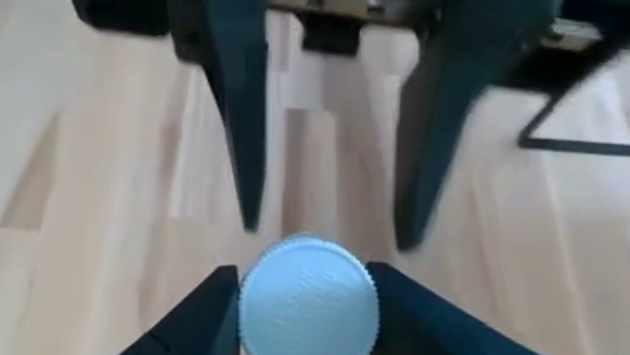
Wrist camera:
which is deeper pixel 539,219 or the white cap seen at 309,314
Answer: Pixel 539,219
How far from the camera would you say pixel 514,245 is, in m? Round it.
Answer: 0.42m
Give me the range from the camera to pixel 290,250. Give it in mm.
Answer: 94mm
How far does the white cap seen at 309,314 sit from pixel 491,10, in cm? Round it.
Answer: 12cm
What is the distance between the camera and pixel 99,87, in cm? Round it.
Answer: 44cm
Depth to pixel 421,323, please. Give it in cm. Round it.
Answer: 8cm
